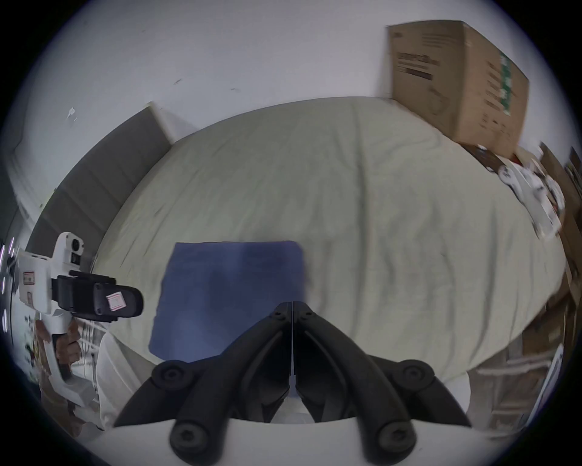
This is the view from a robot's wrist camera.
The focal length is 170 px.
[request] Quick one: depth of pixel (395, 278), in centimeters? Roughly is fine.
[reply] Somewhere near 20cm.
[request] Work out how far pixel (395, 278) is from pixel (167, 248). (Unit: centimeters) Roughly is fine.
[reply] Around 43cm, point to point.
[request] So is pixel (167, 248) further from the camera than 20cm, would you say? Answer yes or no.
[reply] yes
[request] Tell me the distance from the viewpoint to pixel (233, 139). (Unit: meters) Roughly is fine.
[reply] 0.58m, roughly.
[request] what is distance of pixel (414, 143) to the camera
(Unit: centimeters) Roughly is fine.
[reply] It's about 37cm away.
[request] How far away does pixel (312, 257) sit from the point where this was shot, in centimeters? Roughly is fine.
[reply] Approximately 24cm.
